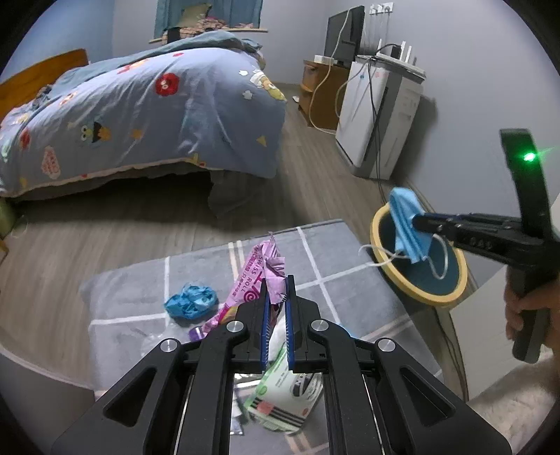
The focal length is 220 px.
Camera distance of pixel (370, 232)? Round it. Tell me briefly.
Estimated at 39 centimeters.

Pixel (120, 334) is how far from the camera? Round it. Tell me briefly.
Somewhere near 23 centimeters.

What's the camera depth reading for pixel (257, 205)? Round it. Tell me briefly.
I'd estimate 79 centimeters.

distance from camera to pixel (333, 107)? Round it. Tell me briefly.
That's 132 centimeters.

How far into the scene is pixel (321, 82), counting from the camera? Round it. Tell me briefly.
119 centimeters or so.

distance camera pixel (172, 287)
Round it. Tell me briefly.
It's 30 centimeters away.

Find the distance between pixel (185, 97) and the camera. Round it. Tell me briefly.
Roughly 47 centimeters from the viewpoint.

